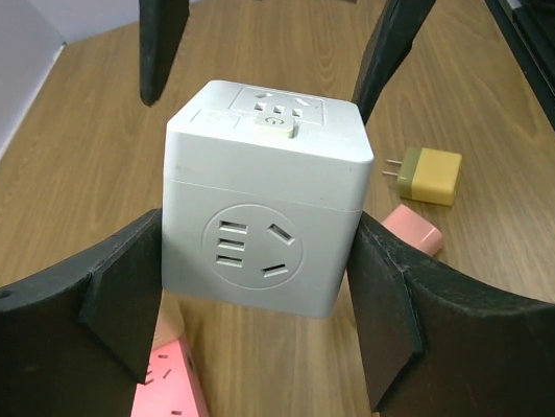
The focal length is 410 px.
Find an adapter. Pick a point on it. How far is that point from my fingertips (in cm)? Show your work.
Where the fingertips would meet: at (257, 216), depth ≈ 14.9 cm
Adapter: at (268, 166), depth ≈ 11.1 cm
Ahead = object depth - fingertip depth = 11.1 - 14.9 = -3.8 cm
Right of the fingertips ≈ 0.5 cm
Down from the fingertips ≈ -1.8 cm
Straight-line distance = sqrt(ahead^2 + right^2 + down^2) = sqrt((-3.8)^2 + 0.5^2 + (-1.8)^2) = 4.2 cm
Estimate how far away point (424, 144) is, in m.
0.377
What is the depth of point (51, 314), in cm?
6.8
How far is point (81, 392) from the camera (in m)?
0.078
